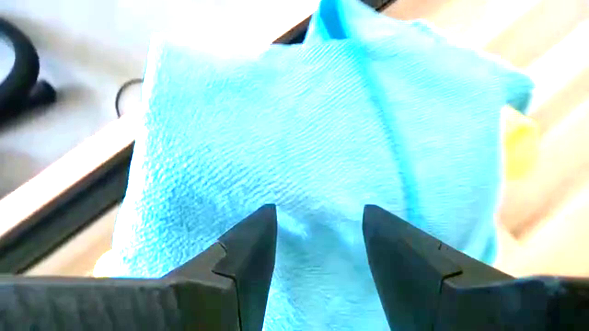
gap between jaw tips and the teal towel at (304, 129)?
1.4 inches
